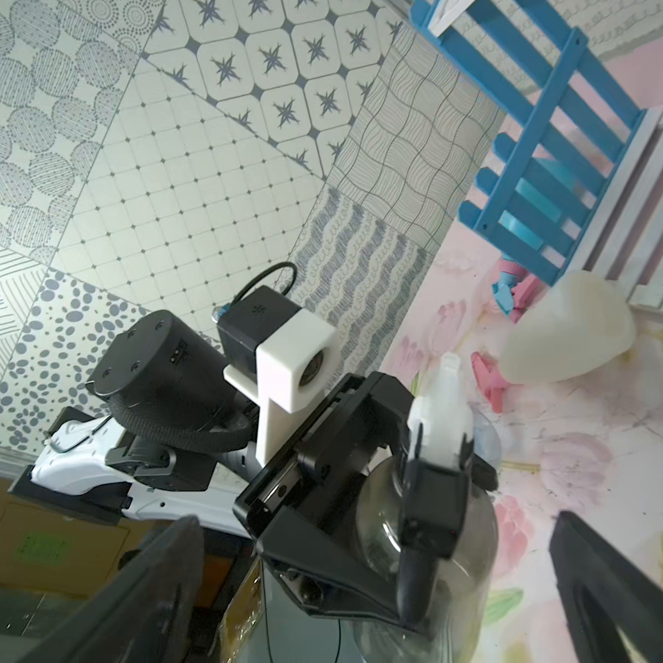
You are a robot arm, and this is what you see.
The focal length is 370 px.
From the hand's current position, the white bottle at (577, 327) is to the right.
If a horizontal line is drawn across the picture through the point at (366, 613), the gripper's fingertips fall above it.
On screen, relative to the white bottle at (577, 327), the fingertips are lower.
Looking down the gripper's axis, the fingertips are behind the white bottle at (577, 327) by 21.8 cm.
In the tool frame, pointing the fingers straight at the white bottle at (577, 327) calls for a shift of 17.2 cm to the right and 5.5 cm down.
